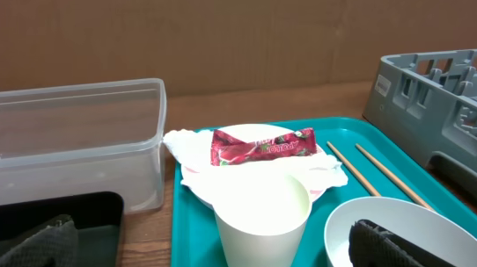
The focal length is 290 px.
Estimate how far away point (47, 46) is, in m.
0.556
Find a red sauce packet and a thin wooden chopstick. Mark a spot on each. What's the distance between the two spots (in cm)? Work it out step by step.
Red sauce packet: at (232, 151), depth ~ 37.1 cm
Thin wooden chopstick: at (353, 169), depth ~ 36.2 cm
Gap across the image ~ 15.5 cm
Depth gap = 37.1 - 36.2 = 0.9 cm
Straight-line distance = sqrt(gap across the image**2 + depth gap**2) = sqrt(15.5**2 + 0.9**2) = 15.5 cm
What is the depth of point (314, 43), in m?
0.590
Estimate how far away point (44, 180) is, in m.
0.281
